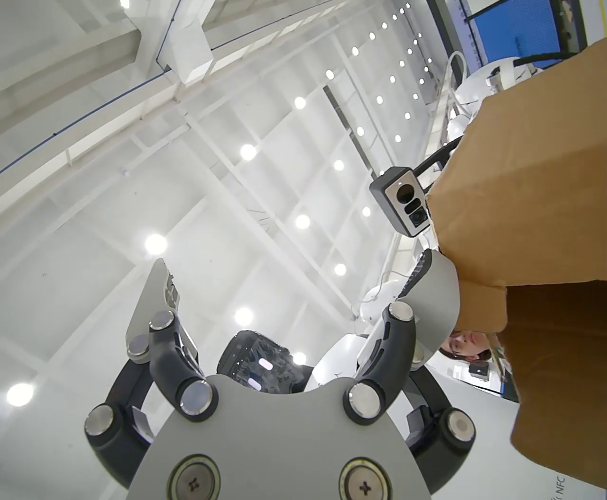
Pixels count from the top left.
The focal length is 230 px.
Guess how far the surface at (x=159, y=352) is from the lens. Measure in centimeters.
around 7.1 cm
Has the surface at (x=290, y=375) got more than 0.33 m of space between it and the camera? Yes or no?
yes
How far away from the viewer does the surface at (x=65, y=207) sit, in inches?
around 143.7 in
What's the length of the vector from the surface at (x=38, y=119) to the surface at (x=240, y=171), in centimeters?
around 332.8 cm
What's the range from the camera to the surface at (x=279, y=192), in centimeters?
around 500.5 cm
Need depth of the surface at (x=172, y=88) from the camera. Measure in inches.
around 154.4 in
